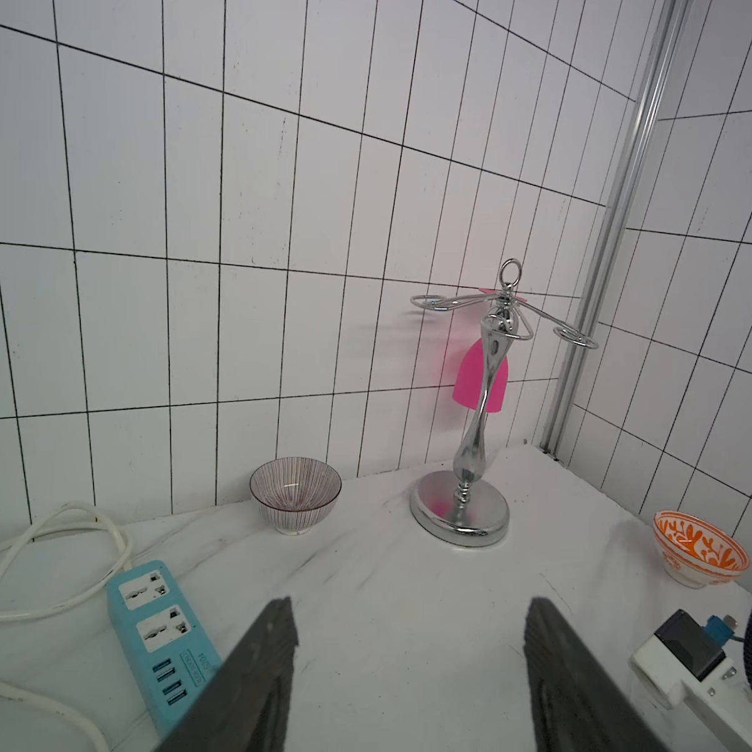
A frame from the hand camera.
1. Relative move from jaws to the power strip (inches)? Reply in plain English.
To get to the power strip: 7.3 inches to the left, 9.6 inches down and 5.8 inches forward.
